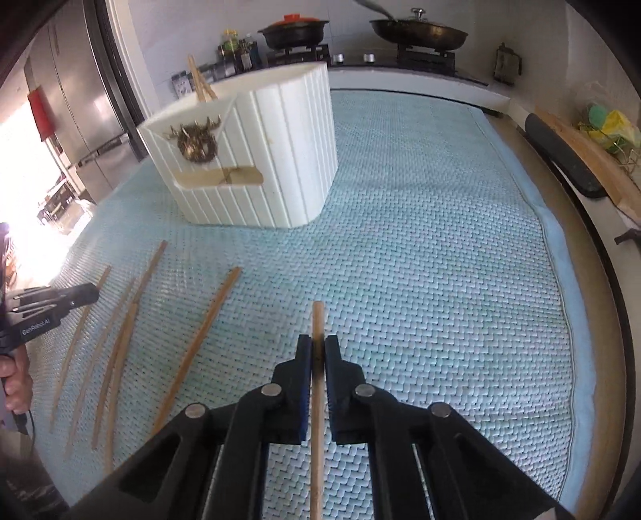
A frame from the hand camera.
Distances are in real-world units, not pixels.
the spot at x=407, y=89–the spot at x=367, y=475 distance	65.0 cm.
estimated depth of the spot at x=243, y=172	16.8 cm.
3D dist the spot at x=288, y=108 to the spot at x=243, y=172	6.1 cm.
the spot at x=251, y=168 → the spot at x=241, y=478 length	17.8 cm.
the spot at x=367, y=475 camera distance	10.2 cm.
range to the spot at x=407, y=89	41.3 cm.
